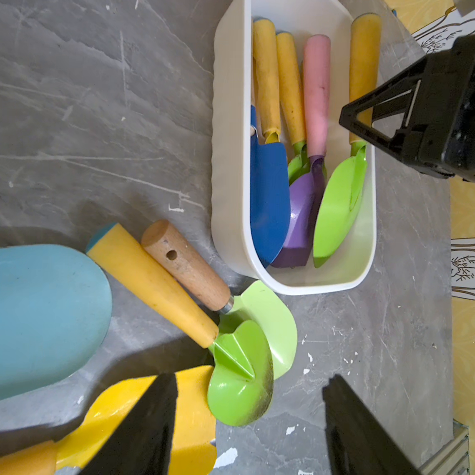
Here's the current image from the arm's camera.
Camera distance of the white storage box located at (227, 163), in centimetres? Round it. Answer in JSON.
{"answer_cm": 20}

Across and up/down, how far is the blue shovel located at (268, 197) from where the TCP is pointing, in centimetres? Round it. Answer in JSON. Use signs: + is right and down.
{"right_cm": 2, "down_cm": -1}

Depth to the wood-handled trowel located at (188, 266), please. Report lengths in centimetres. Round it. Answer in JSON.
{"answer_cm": 19}

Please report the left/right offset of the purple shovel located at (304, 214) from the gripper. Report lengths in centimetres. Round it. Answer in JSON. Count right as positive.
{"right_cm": 5}

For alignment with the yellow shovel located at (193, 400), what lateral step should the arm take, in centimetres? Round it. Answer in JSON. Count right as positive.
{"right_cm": -4}

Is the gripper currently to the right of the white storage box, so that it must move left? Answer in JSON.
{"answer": true}

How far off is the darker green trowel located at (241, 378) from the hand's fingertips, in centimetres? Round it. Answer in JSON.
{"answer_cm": 13}

